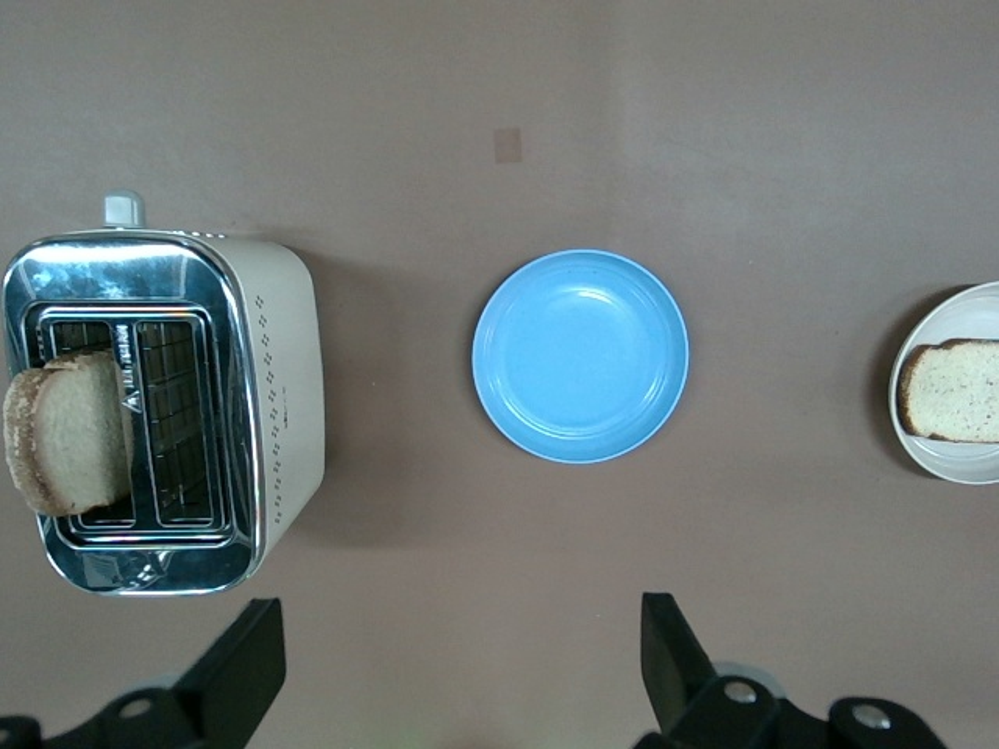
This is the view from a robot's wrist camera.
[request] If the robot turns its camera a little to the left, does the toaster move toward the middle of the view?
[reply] yes
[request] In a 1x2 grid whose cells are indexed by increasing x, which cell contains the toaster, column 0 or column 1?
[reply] column 0
